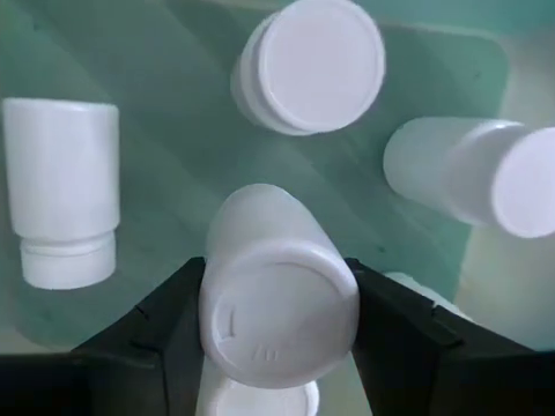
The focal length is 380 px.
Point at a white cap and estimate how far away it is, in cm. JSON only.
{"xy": [64, 266], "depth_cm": 13.3}
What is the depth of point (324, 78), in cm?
9.4
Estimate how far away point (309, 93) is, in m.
0.095
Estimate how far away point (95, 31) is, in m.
0.155
